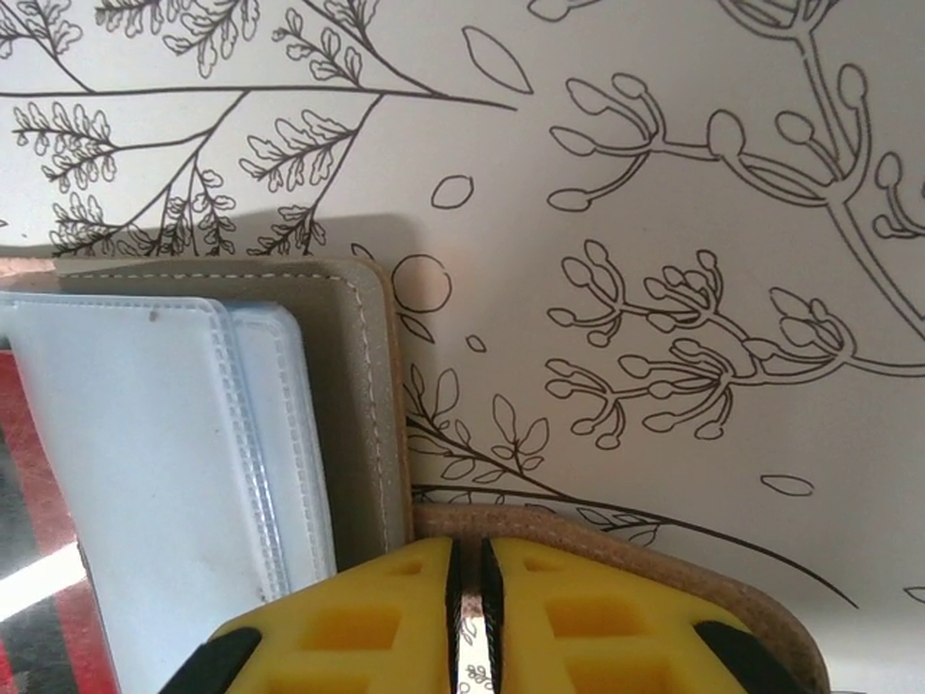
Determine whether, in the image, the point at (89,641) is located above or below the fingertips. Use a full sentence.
The point at (89,641) appears below the fingertips in the image.

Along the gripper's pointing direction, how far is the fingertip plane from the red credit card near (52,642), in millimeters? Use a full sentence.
In the pointing direction, the distance still to close between the jaws and the red credit card near (52,642) is 10 millimeters.

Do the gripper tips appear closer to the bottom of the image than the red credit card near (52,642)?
No.

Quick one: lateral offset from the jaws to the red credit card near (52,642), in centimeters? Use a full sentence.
In the left-right direction, the red credit card near (52,642) is displaced from the claw by 8.7 centimeters left.

